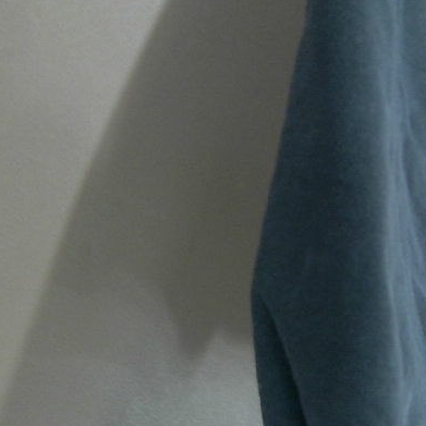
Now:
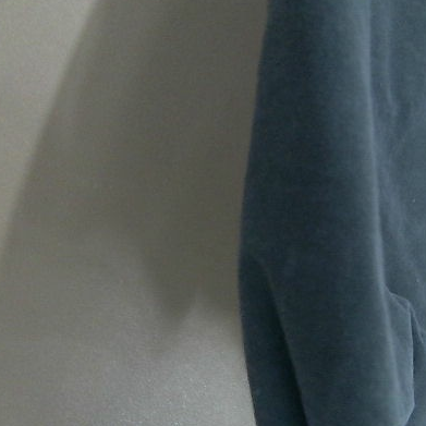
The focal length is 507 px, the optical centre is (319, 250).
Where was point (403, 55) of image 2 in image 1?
out of view
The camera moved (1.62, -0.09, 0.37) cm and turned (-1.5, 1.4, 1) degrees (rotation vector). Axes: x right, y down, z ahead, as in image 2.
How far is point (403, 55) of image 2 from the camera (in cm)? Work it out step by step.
Match in image 1: out of view, so can't triangulate
Depth by eye ≈ 24.7 cm
